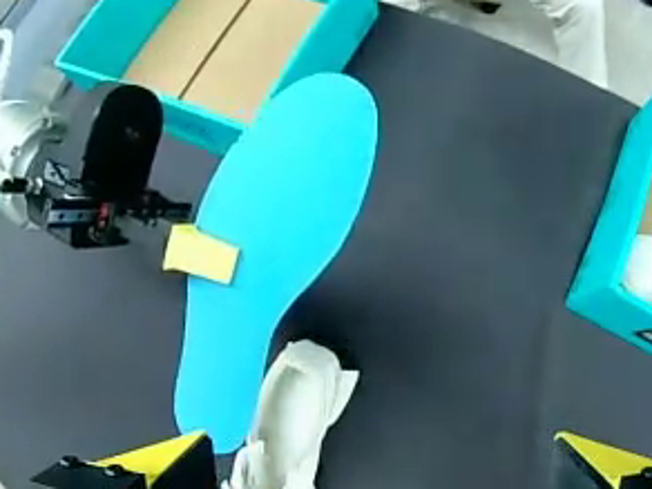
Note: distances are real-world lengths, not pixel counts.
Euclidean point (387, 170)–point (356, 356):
236 millimetres
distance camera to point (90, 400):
591 millimetres
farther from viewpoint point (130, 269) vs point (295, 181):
Point (130, 269)
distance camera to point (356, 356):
546 millimetres
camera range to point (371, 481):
508 millimetres
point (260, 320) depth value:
267 millimetres
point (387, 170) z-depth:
594 millimetres
